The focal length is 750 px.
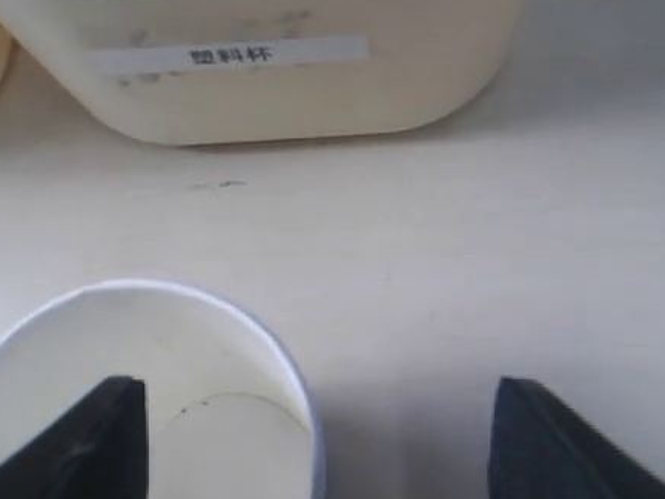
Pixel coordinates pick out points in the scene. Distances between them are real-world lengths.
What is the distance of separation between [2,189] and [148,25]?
0.362 feet

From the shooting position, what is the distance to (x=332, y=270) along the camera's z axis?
237 millimetres

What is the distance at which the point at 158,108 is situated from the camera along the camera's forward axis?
0.741ft

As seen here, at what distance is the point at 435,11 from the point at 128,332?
10.6 cm

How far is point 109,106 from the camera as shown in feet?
0.753

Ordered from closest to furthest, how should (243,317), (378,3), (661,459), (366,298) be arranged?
(243,317) < (378,3) < (661,459) < (366,298)

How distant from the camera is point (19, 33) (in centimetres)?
20.0

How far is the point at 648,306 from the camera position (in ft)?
0.727

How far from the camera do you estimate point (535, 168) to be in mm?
242

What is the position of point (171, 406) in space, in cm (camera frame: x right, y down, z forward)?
(-4.7, 4.6, 22.3)

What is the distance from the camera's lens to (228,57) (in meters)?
0.198

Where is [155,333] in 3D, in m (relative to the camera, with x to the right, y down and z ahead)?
(-0.041, 0.019, 0.174)

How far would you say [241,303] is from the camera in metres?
0.237

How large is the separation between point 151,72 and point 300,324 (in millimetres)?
86

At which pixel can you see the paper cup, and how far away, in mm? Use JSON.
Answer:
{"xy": [228, 484], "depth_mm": 218}

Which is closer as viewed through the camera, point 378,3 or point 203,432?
point 378,3

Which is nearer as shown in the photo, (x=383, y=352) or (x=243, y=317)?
(x=243, y=317)

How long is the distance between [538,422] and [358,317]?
0.432 feet
